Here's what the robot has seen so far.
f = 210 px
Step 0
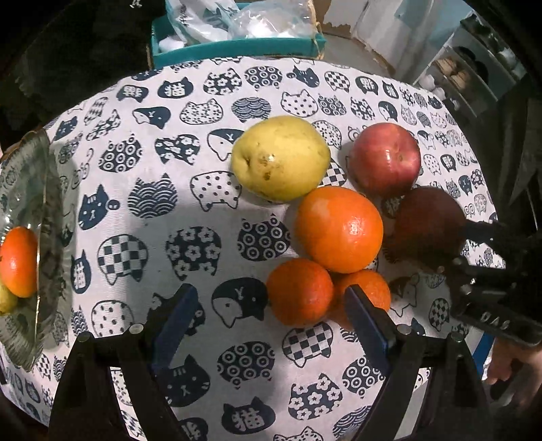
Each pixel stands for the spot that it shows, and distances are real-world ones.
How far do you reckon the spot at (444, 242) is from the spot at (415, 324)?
Straight line: 9.4 cm.
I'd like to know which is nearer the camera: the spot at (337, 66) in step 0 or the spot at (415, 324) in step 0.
Closer: the spot at (415, 324) in step 0
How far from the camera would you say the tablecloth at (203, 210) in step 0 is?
Its depth is about 14.7 cm.
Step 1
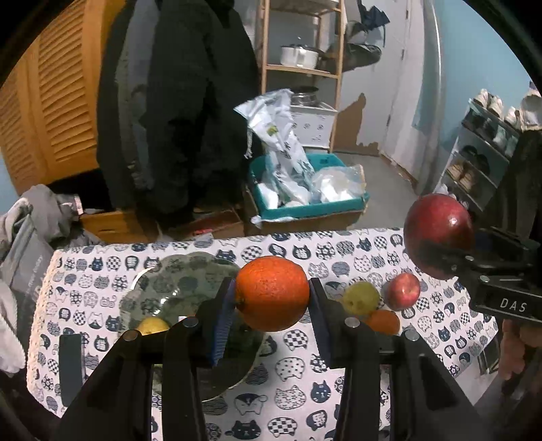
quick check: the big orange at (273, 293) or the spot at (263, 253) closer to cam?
Should be the big orange at (273, 293).
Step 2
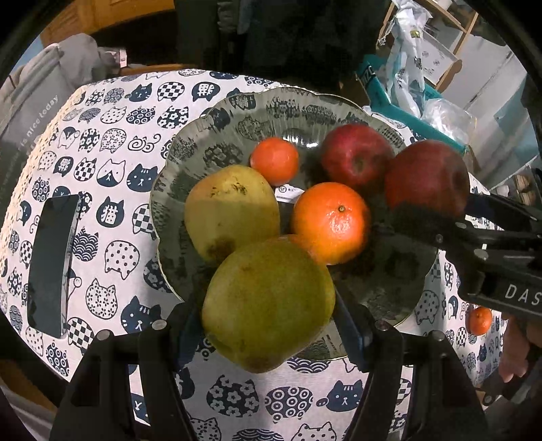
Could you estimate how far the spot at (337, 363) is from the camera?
Roughly 14.9 cm from the viewpoint.
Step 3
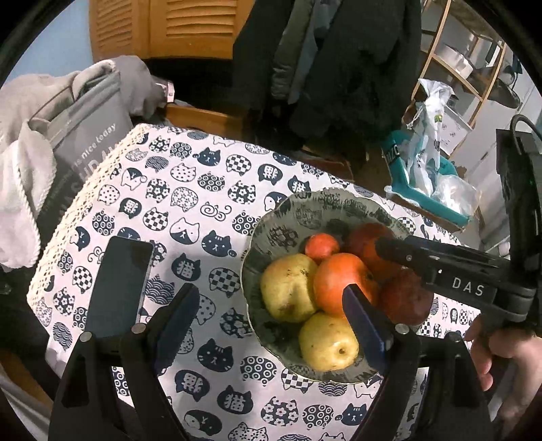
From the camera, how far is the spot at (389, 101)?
About 40.0 cm from the camera.
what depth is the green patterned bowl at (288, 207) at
The depth is 30.0 cm.
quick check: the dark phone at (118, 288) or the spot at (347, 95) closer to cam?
The dark phone at (118, 288) is the nearer one.
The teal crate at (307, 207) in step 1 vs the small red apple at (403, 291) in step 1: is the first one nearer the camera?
no
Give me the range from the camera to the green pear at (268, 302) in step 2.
The green pear at (268, 302) in step 2 sits about 7.6 cm away.
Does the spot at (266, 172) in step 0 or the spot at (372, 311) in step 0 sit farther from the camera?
Looks like the spot at (266, 172) in step 0.
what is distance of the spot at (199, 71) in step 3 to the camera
It's 57.5 cm away.
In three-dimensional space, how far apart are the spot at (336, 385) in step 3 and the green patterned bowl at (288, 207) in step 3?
Close to 25.4 cm.
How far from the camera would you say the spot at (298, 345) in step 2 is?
7.7 cm or so.
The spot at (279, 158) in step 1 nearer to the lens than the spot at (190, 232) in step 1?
yes
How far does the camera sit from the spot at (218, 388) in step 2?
It's roughly 12.7 cm from the lens.
